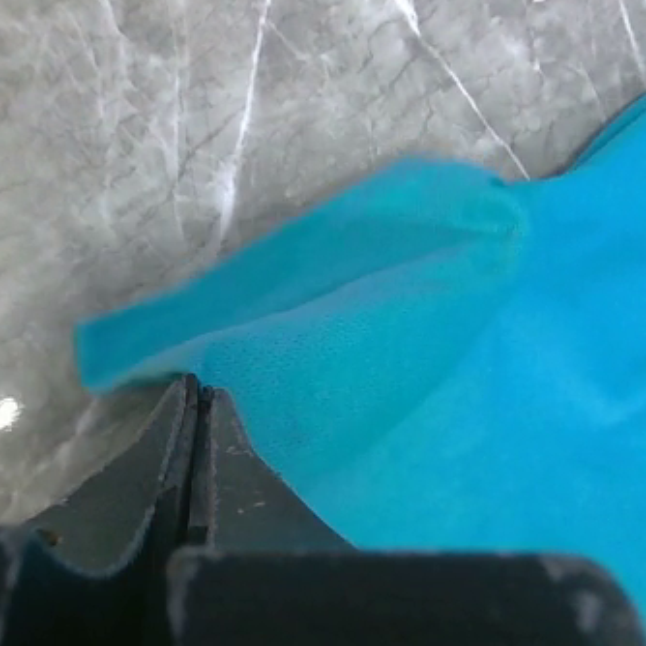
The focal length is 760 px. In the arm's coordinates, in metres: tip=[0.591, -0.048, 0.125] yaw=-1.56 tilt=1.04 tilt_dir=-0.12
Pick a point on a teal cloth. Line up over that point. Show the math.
Teal cloth: pixel (594, 362)
Going straight down, the gripper lands at: (147, 411)
Gap right in the picture ≈ 0.166 m
Gap up in the picture ≈ 0.021 m
Picture right, in the arm's axes = (cos(yaw), sin(yaw)) = (cos(-1.56), sin(-1.56)) = (0.011, -1.000)
Picture up, in the arm's axes = (-sin(yaw), cos(yaw)) = (1.000, 0.011)
Move = gap right * picture right + gap up * picture up = 0.166 * (0.011, -1.000) + 0.021 * (1.000, 0.011) = (0.023, -0.166) m
Target = tip + move = (0.591, -0.048) + (0.023, -0.166) = (0.614, -0.214) m
Length of the move = sqrt(0.023^2 + (-0.166)^2) = 0.168 m
Already lined up (within 0.02 m)? 0.168 >= 0.02, so no
